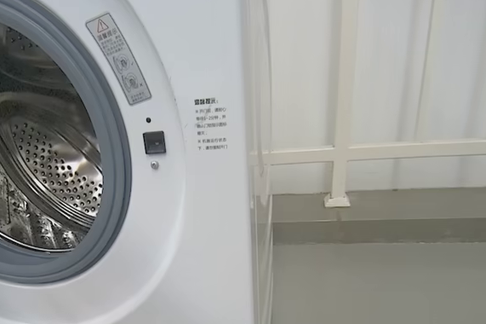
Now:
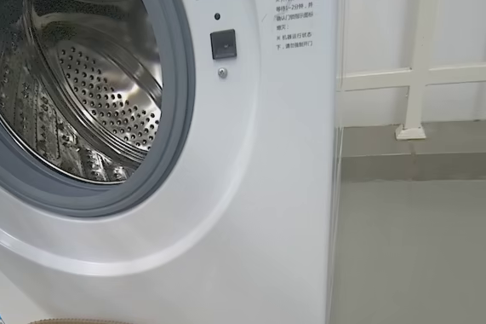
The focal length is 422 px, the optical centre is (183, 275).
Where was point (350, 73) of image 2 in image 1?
[281, 149]
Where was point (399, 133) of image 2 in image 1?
[327, 201]
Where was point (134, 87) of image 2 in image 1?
[82, 160]
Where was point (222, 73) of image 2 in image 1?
[154, 165]
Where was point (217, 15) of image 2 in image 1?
[148, 119]
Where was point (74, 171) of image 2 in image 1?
[24, 237]
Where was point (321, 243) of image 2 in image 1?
[246, 308]
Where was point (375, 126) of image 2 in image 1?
[307, 194]
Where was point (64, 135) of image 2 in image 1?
[15, 201]
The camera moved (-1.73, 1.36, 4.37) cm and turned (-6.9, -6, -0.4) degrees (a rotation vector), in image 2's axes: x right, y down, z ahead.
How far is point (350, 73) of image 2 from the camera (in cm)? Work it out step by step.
Match in image 1: (281, 149)
Lens distortion: small
With the camera's turn undone = (281, 149) rotated by (6.9, 6, 0.4) degrees = (336, 87)
Shift in x = 336 - 350 = -14 px
Pixels from centre = 336 - 183 = 153 px
Depth = (focal length * move right - pixels from centre * move ahead) / shift = (422 * (-1.73) - 153 * 4.37) / (-14) = (-730.06 - 668.61) / (-14) = -1398.67 / (-14) = 99.9 cm
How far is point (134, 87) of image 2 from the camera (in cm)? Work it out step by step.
Match in image 1: (82, 160)
Lens distortion: small
With the camera's turn undone = (82, 160) rotated by (6.9, 6, 0.4) degrees = (126, 106)
Shift in y = 106 - 87 = 19 px
Pixels from centre = 106 - 275 = -169 px
Depth = (focal length * move down - pixels from centre * move ahead) / shift = (422 * 1.36 - (-169) * 4.37) / 19 = (573.92 - (-738.53)) / 19 = 1312.45 / 19 = 69.1 cm
